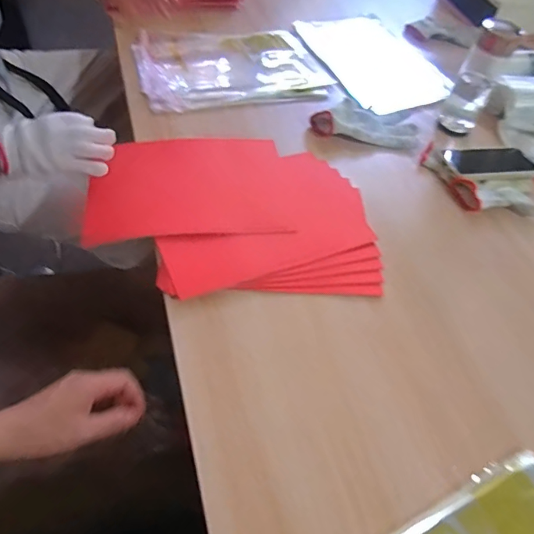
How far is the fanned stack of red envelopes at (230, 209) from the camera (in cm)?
65.0
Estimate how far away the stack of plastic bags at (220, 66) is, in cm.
88.7
